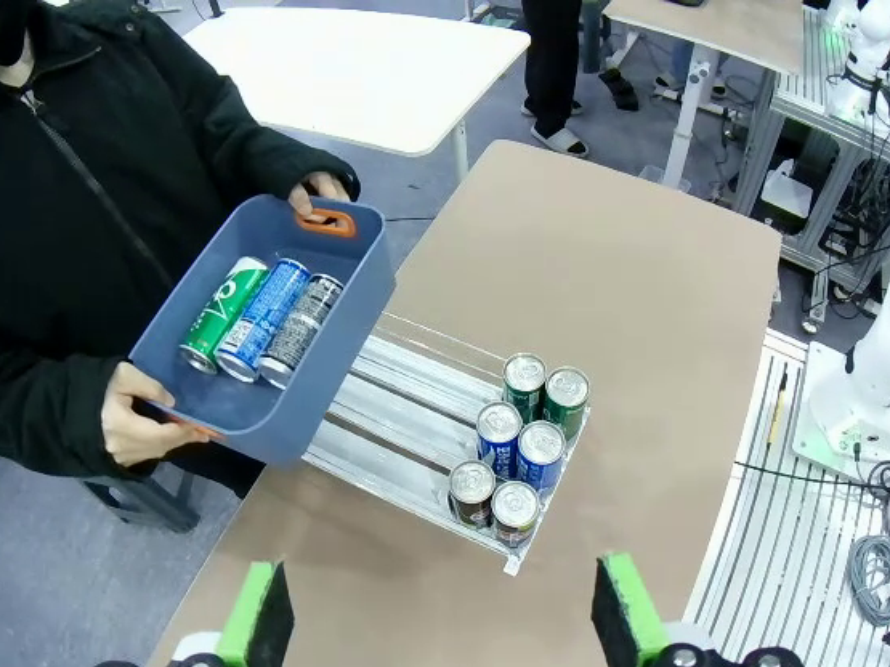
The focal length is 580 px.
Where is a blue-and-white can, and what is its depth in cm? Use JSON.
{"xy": [239, 353], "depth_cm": 57.1}
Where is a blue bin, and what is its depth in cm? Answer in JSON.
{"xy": [265, 428], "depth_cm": 51.3}
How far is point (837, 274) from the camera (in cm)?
180.3
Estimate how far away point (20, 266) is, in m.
0.486
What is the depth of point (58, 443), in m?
0.503
